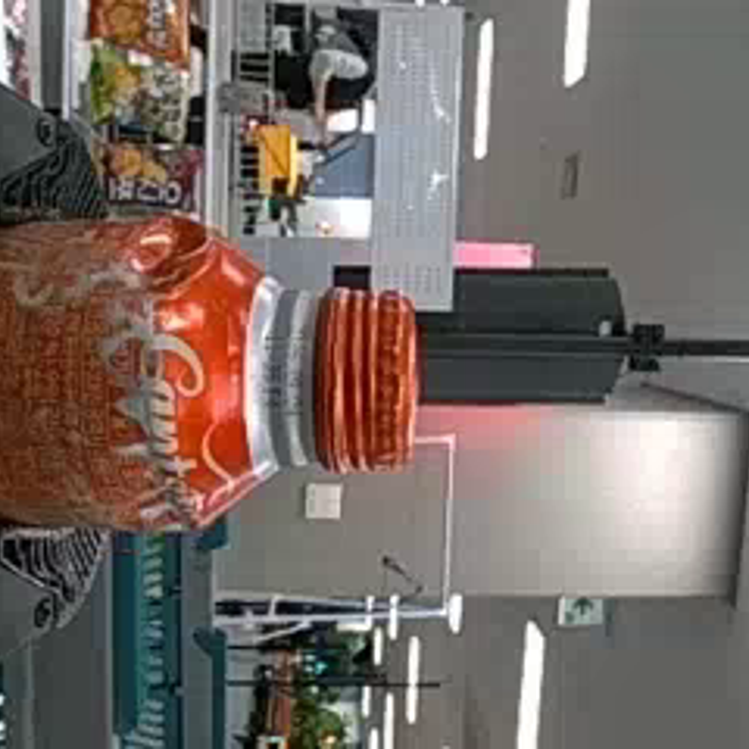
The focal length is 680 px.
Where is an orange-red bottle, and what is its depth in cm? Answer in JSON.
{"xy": [60, 372], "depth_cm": 12.5}
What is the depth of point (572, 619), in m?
3.52
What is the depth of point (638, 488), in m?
2.45
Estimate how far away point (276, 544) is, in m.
2.40
